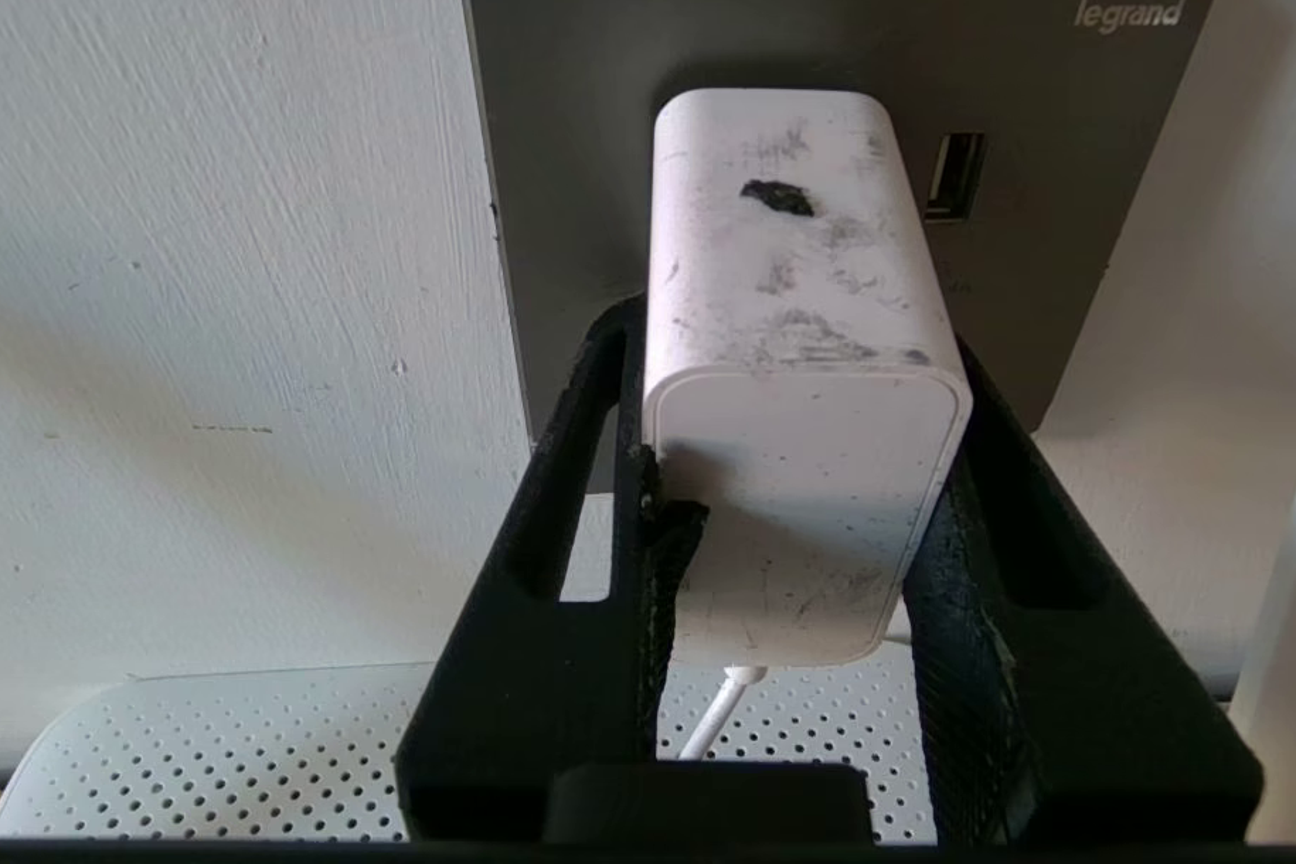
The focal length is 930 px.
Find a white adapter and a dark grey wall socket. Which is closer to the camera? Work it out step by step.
White adapter: at (806, 377), depth ~ 8.5 cm
Dark grey wall socket: at (1013, 44), depth ~ 11.2 cm
Compare the depths: 8.5 < 11.2
Answer: white adapter
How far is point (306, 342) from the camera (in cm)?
14.3
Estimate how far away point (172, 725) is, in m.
0.19
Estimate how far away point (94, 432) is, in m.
0.15
